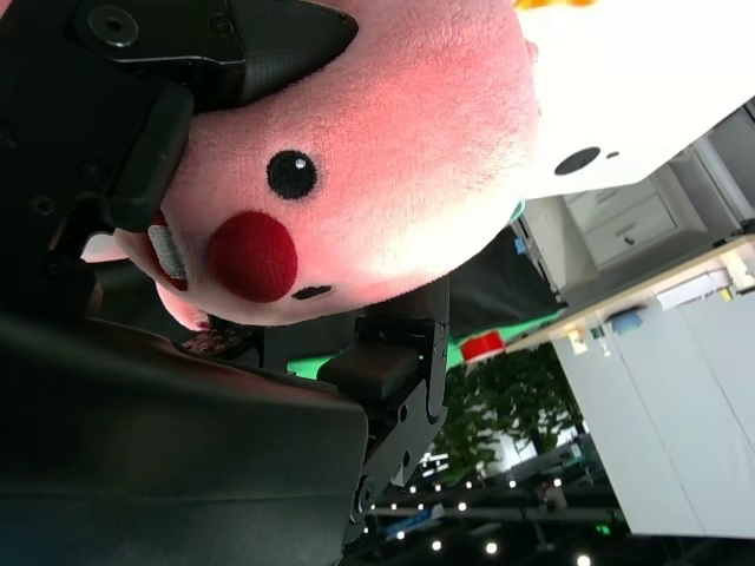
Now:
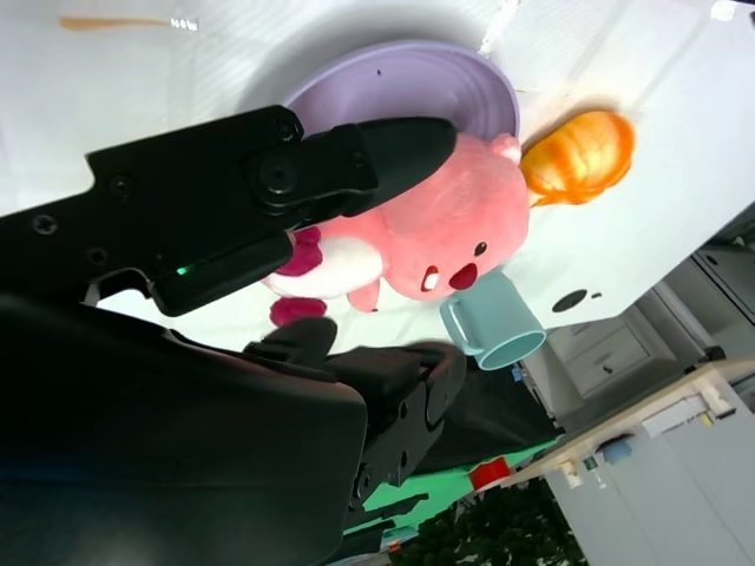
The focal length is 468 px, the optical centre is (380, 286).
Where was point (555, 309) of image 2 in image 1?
[557, 171]
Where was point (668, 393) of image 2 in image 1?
[690, 267]
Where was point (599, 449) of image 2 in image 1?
[608, 320]
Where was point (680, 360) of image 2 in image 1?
[711, 232]
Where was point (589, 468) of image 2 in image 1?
[595, 337]
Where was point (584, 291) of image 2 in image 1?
[596, 150]
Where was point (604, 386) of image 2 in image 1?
[623, 257]
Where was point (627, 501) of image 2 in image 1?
[629, 369]
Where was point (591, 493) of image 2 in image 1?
[595, 360]
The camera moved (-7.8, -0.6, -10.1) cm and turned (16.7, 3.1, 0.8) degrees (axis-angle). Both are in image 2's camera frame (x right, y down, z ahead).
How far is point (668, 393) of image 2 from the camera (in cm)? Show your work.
Same point in image 1: (690, 267)
Lens distortion: small
Corrected for the turn = (690, 267) rotated by (-16.7, -3.1, -0.8) degrees = (664, 400)
Shift in y = 400 - 393 = 7 px, too small to triangulate
Estimated depth ≈ 173.3 cm
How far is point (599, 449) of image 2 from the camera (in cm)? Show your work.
Same point in image 1: (608, 320)
Lens distortion: small
Corrected for the turn = (608, 320) rotated by (-16.7, -3.1, -0.8) degrees = (592, 458)
Shift in y = 458 - 449 = 9 px, too small to triangulate
Estimated depth ≈ 221.7 cm
